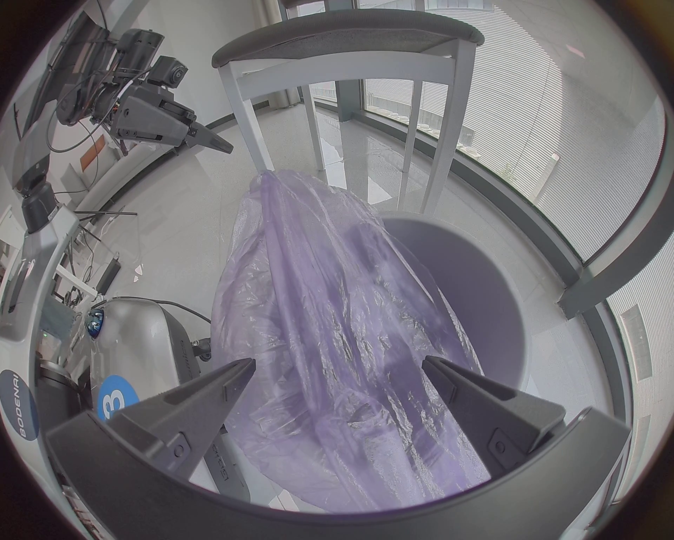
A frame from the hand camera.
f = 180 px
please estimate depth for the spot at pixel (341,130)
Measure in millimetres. Around 898 millimetres
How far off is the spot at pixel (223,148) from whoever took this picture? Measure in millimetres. Around 173 millimetres
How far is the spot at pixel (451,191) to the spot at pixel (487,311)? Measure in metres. Around 0.556 metres
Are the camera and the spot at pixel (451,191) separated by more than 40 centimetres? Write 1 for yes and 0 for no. 1
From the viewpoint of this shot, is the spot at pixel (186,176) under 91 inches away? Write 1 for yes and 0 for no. 1
